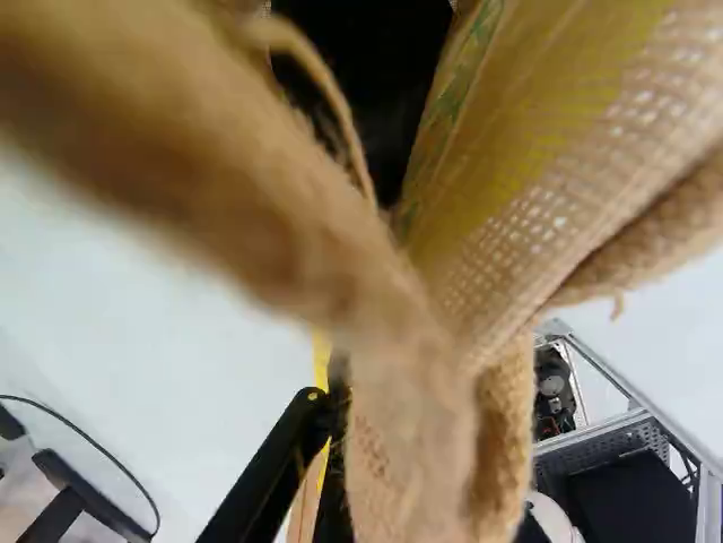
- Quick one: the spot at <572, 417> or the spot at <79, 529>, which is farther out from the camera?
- the spot at <79, 529>
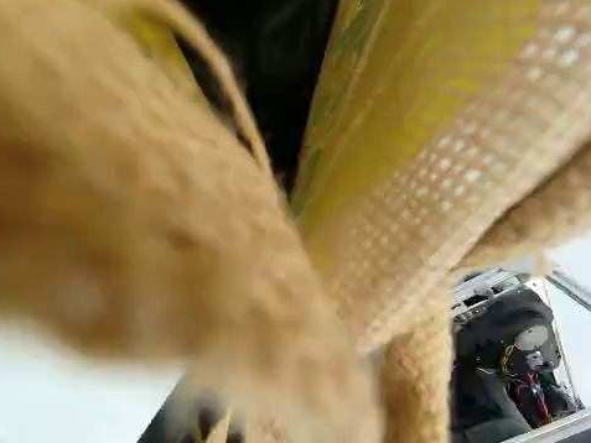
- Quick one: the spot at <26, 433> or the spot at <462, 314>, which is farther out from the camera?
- the spot at <26, 433>
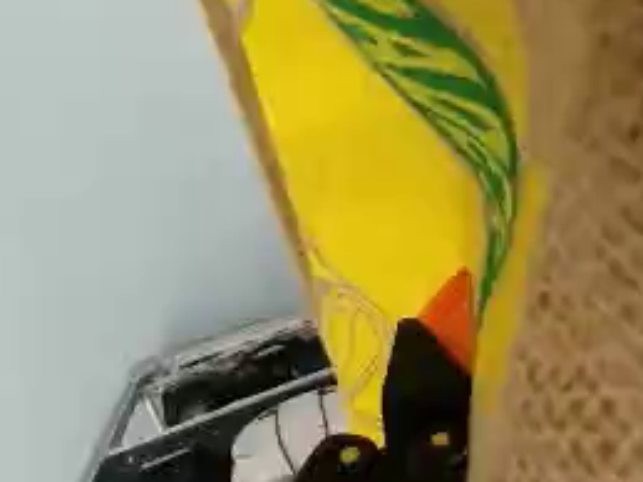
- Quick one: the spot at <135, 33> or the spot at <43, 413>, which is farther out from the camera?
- the spot at <43, 413>
